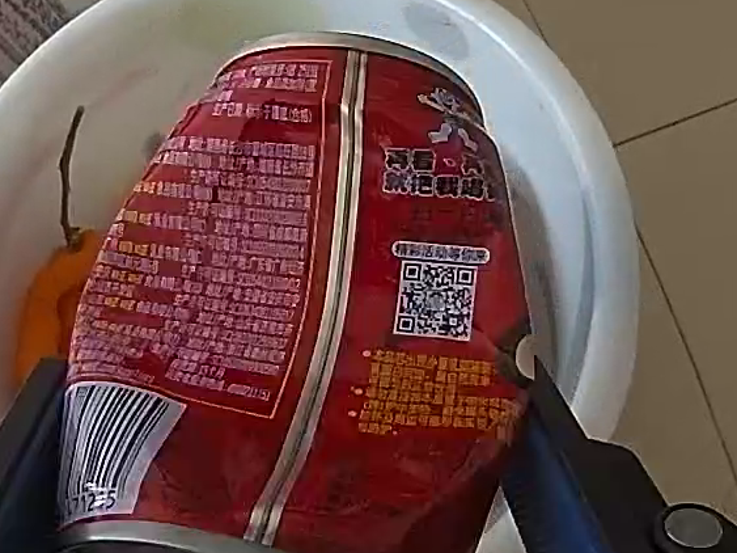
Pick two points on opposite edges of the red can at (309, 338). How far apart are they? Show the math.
True size ≈ 6.0 cm
Endpoints: (82, 296), (519, 377)
Apparent size = √((519 − 82)² + (377 − 296)²) = 444 px
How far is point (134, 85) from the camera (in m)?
0.246
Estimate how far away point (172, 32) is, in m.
0.236
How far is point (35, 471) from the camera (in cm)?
9.0
